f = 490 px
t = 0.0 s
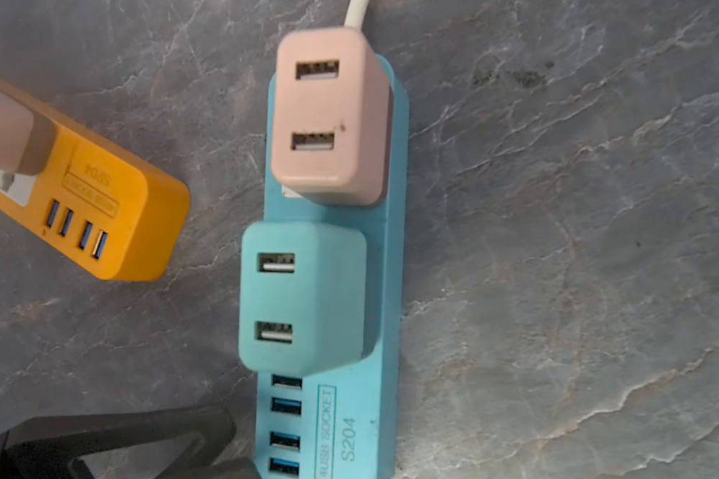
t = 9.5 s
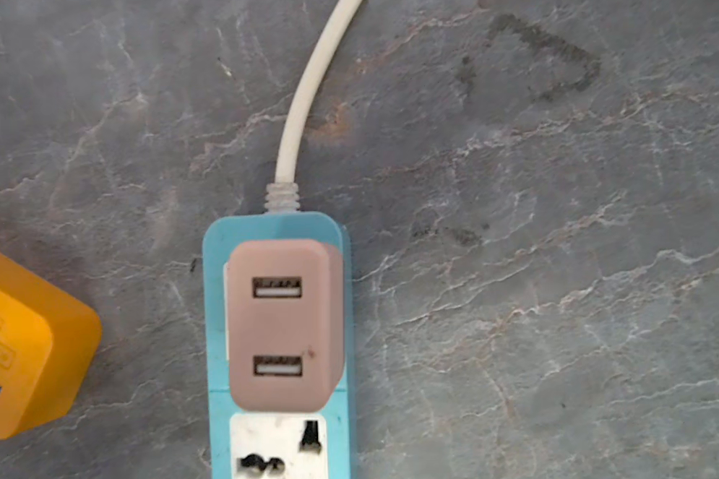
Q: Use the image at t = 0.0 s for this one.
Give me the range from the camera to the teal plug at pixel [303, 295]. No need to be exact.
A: 13 cm, roughly.
